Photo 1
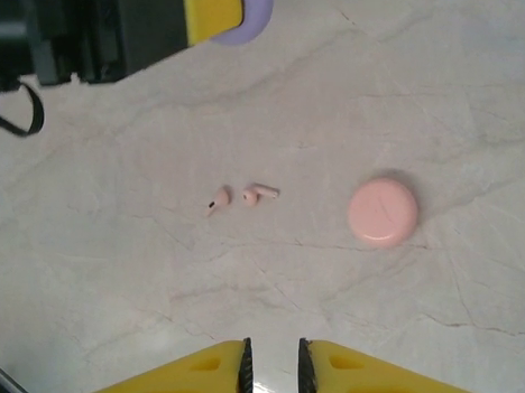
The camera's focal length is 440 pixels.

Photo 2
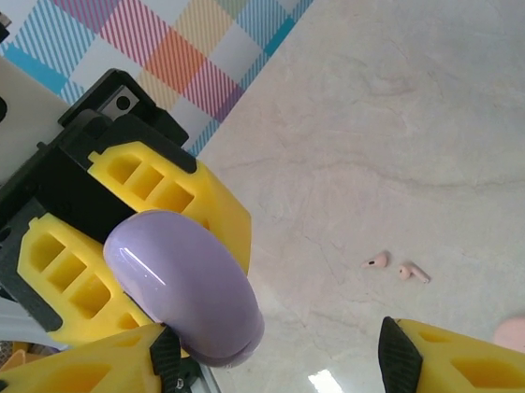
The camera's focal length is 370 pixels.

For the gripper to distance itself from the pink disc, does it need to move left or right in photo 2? left
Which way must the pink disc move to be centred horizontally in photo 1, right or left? left
